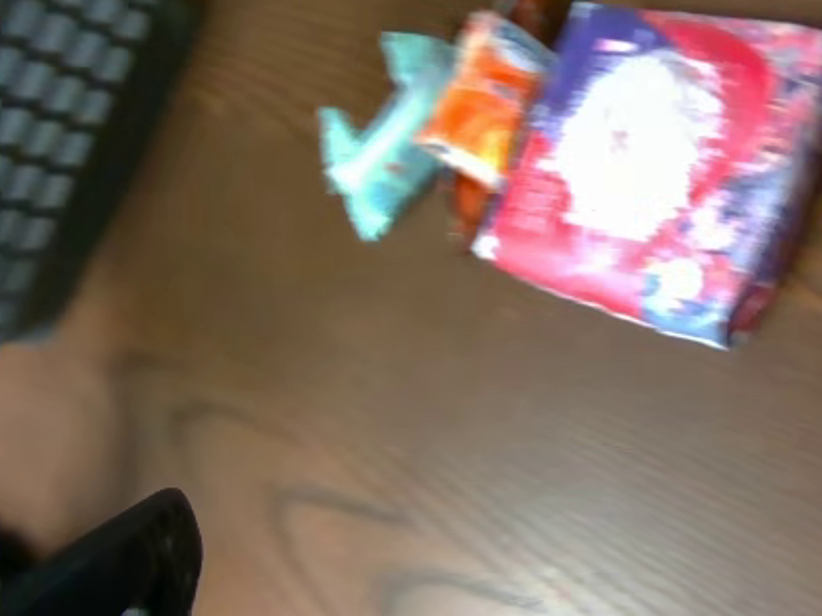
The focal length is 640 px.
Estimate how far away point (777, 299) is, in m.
0.285
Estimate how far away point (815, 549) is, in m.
0.259
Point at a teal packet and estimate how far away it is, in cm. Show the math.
Location: (378, 168)
Edges: (366, 240), (393, 34)
Span in the image = √((393 − 366)² + (240 − 34)²) = 208 px
Real span ≈ 11.9 cm
Distance from the camera = focal length × real span / span in the image = 640 × 11.9 / 208 = 36.6 cm
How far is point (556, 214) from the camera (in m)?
0.278
